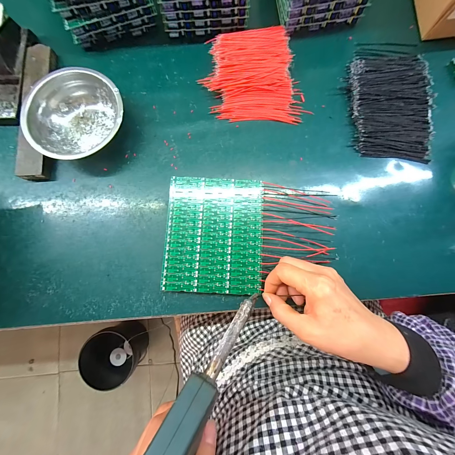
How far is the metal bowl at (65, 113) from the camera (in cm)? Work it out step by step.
Opposite edges: (20, 113), (123, 113)
Actual size ~ 14.4 cm
Apparent size = 123 - 20 = 103 px
Focal length ~ 210 px
Depth = focal length * actual size / apparent size = 210 * 14.4 / 103 = 29.4 cm
